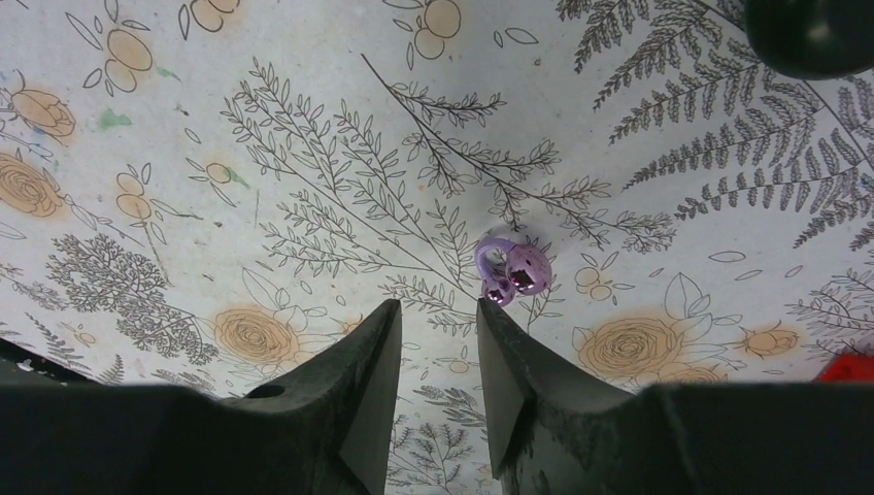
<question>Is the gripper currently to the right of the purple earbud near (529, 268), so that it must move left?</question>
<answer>No.</answer>
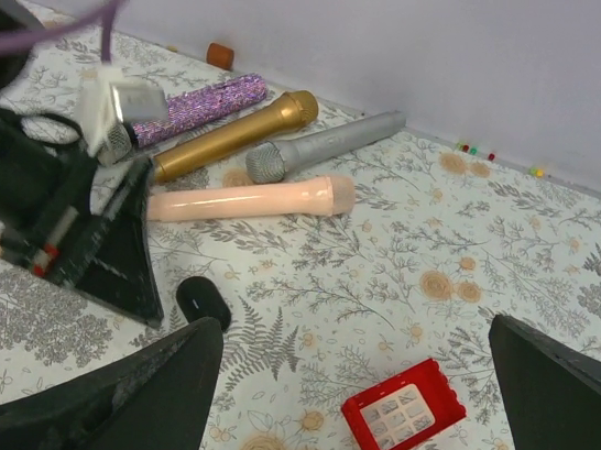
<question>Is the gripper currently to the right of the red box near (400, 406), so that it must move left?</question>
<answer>No.</answer>
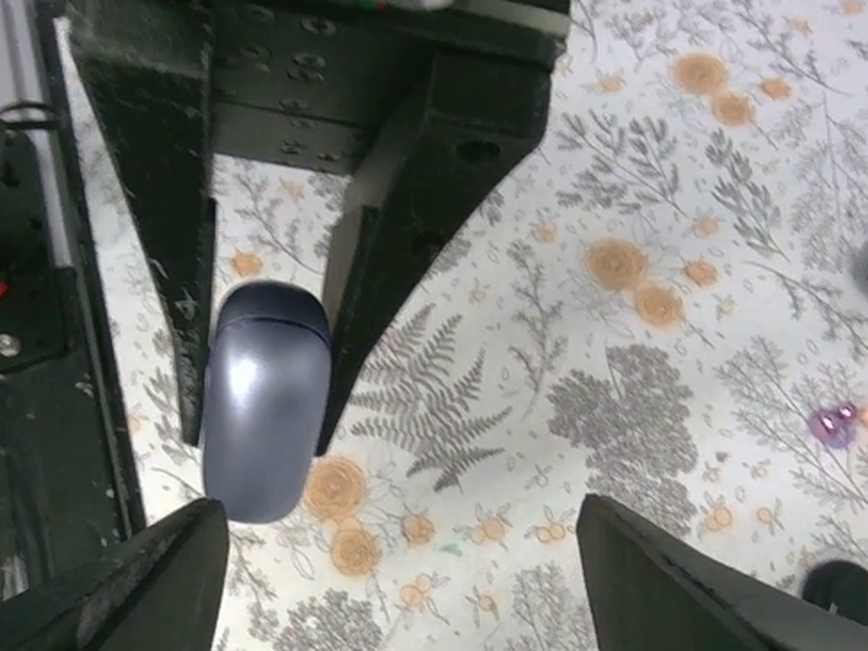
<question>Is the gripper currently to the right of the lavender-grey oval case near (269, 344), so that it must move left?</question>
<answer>Yes.</answer>
